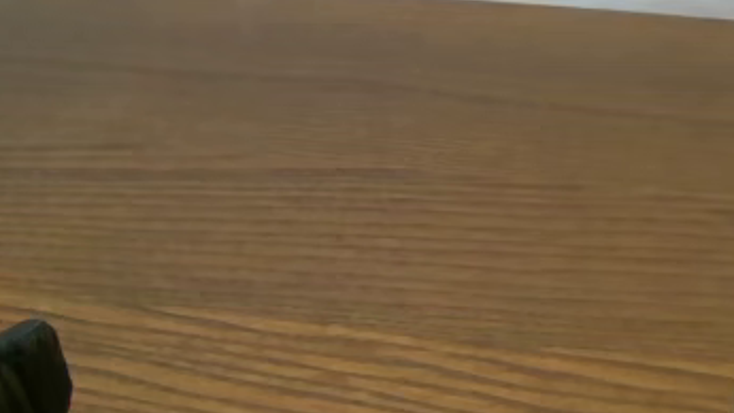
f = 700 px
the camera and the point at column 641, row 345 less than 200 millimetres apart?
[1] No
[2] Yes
1
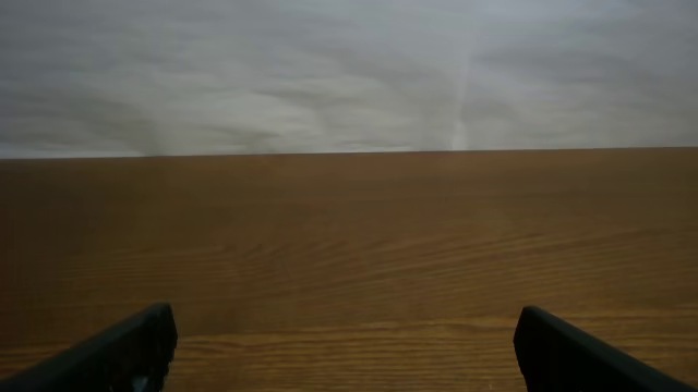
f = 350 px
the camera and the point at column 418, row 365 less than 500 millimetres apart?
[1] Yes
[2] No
1
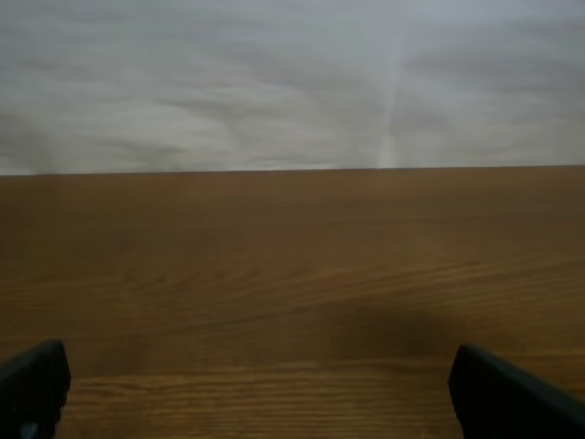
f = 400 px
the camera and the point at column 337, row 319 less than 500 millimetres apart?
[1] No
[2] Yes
2
